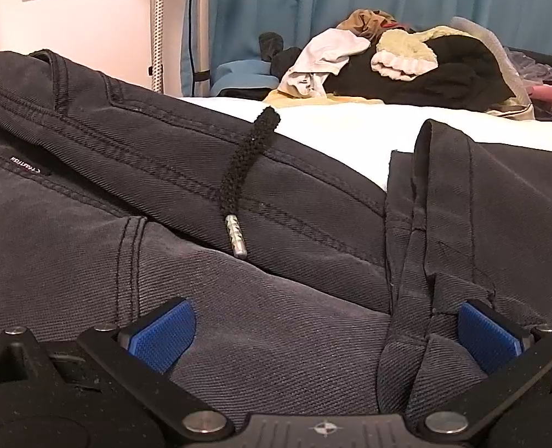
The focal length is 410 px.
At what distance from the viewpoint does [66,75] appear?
0.700ft

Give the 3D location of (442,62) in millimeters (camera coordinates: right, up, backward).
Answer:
(432, 427, -961)

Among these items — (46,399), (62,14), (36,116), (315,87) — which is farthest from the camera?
(62,14)

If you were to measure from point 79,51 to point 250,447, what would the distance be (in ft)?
5.304

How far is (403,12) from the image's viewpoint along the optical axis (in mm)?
1270

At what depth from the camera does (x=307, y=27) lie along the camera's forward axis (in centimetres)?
128.7

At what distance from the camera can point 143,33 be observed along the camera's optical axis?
1311 mm

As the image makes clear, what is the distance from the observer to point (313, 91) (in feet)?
3.256

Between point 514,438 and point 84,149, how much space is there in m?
0.222

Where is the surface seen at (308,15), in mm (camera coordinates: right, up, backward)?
(97, 705, -1265)

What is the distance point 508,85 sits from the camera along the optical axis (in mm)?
998

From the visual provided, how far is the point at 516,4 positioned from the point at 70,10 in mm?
1704

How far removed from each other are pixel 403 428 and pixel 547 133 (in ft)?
1.592

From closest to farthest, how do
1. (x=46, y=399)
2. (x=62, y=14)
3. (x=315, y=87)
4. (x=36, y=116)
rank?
(x=46, y=399) → (x=36, y=116) → (x=315, y=87) → (x=62, y=14)

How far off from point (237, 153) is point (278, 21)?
1265 millimetres

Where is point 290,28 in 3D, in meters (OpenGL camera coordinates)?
(0.036, 0.671, -1.306)

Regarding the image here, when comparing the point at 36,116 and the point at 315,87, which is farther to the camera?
the point at 315,87

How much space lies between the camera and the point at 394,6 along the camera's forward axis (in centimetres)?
126.2

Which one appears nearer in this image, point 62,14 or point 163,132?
point 163,132

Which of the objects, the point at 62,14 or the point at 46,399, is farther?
the point at 62,14

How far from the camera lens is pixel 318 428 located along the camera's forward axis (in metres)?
0.062

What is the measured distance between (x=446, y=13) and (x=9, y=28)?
5.553ft

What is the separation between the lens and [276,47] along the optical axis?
4.286 feet
